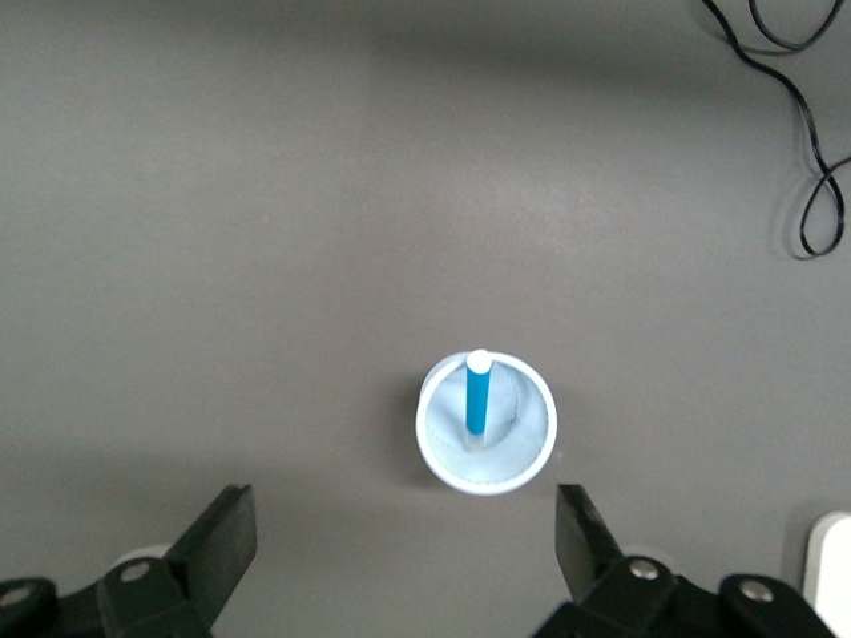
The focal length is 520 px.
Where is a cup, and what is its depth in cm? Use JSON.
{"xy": [519, 445], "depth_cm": 37.9}
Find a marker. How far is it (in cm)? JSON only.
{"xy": [478, 396], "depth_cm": 33.5}
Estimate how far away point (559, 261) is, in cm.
42.8
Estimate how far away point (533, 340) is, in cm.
42.7
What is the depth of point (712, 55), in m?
0.433
